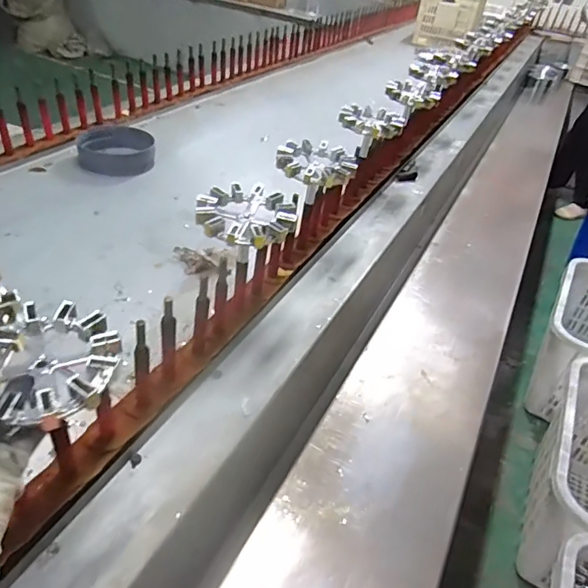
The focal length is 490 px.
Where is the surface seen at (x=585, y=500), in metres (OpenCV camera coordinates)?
(0.867, 0.614, 1.470)

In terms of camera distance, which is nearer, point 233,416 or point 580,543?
point 233,416

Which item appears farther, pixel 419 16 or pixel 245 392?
pixel 419 16

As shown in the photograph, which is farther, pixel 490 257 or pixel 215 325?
pixel 490 257

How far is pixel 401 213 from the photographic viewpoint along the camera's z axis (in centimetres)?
104.7

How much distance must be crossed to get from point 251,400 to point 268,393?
26 millimetres

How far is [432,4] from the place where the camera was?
2.16 meters

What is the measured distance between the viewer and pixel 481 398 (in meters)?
0.92

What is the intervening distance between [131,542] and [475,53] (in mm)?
1563

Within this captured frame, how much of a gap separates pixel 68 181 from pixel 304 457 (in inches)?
28.22

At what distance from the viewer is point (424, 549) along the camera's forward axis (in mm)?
685

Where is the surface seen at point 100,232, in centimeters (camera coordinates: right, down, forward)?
(-34.2, -10.8, 87.6)

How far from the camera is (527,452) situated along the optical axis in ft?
5.16

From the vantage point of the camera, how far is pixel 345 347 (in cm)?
92.4

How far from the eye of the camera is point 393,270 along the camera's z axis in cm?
110.5

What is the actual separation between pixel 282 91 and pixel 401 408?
1.22 meters

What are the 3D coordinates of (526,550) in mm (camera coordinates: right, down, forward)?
(602, 663, 1280)

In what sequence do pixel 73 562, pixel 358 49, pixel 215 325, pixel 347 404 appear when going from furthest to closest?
1. pixel 358 49
2. pixel 347 404
3. pixel 215 325
4. pixel 73 562

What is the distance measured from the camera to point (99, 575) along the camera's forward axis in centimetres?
45.7

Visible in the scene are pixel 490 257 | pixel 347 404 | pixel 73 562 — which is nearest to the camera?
pixel 73 562

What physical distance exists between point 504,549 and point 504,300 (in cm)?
68.3

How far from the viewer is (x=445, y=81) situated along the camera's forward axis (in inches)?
47.79

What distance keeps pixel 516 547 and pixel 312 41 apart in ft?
5.96
